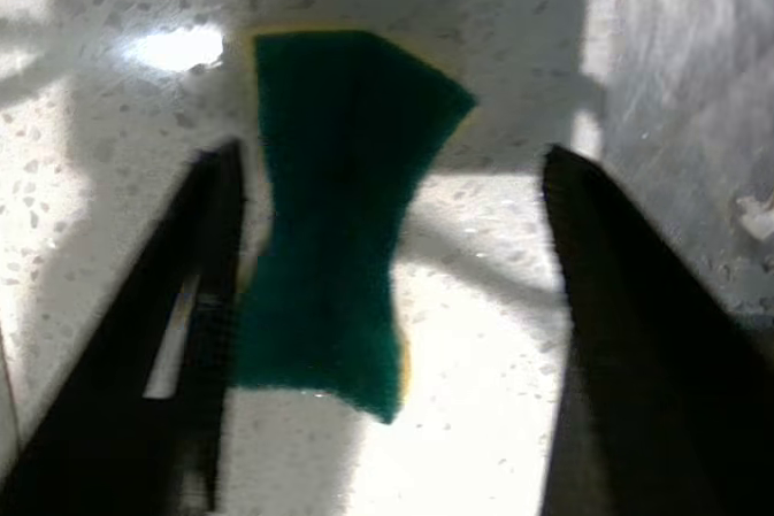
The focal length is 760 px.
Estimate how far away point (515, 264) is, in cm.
19.1
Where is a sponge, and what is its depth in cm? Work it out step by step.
Pixel: (363, 109)
Opposite edges: (286, 386), (373, 34)
Span in pixels = sqrt((373 - 286)**2 + (386 - 34)**2) = 363 px
Real span ~ 8.6 cm
Depth = focal length * real span / span in pixels = 760 * 8.6 / 363 = 18.0 cm
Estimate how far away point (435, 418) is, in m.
0.212
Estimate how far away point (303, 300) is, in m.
0.178
